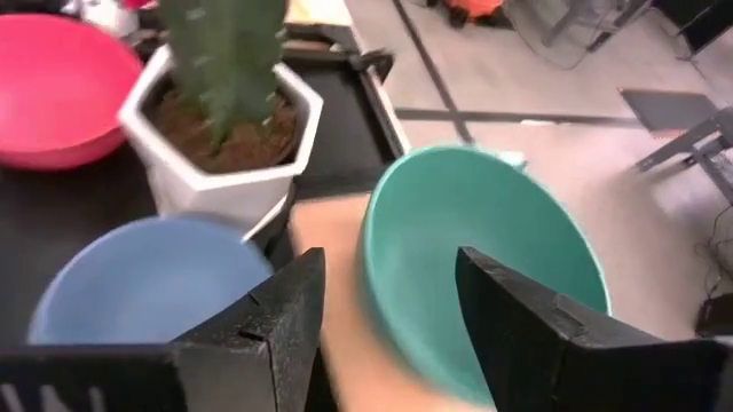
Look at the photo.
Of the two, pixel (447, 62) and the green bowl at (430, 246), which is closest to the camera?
green bowl at (430, 246)
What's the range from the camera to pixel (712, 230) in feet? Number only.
7.6
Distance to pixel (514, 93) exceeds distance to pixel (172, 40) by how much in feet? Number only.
6.6
